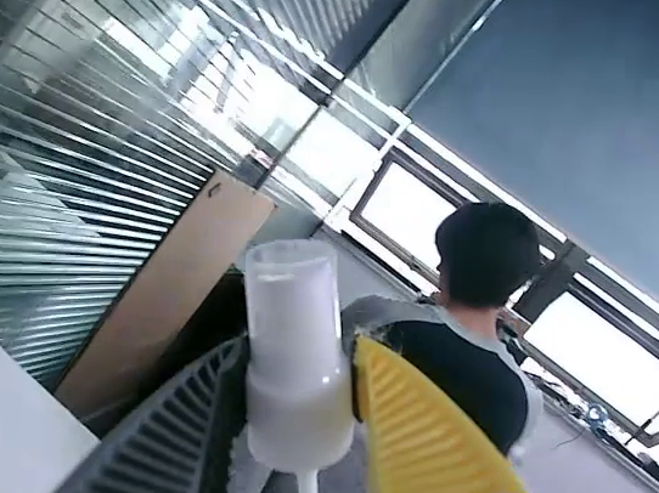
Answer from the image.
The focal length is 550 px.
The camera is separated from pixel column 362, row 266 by 233 centimeters.
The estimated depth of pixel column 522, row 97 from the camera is 191 centimeters.
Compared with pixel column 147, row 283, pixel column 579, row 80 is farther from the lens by 73 centimeters.
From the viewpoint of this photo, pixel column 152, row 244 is 105 centimeters away.
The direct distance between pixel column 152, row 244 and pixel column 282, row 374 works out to 99 centimeters.
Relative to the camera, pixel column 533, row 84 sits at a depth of 190 centimeters.
